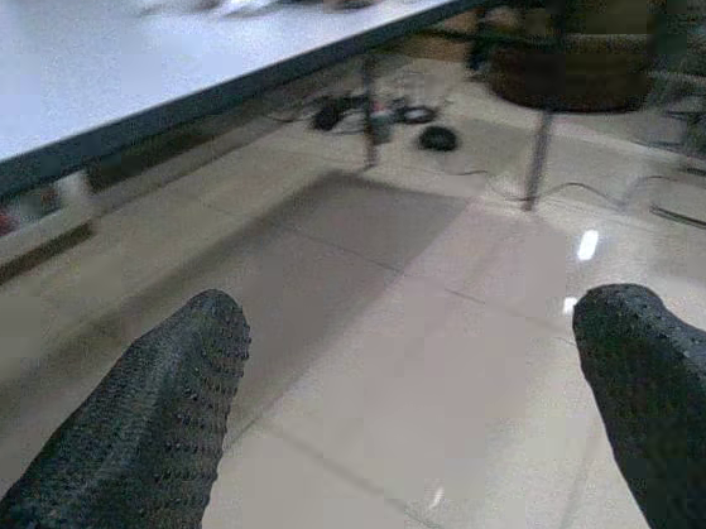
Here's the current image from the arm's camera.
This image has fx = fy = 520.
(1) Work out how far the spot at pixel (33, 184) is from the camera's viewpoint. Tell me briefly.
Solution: In camera coordinates, the spot at pixel (33, 184) has a depth of 28.4 centimetres.
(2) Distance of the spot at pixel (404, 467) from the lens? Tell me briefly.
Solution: The distance between the lens and the spot at pixel (404, 467) is 85.5 centimetres.
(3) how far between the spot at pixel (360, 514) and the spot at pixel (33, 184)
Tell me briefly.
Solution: Straight-line distance, the spot at pixel (360, 514) to the spot at pixel (33, 184): 69.7 centimetres.
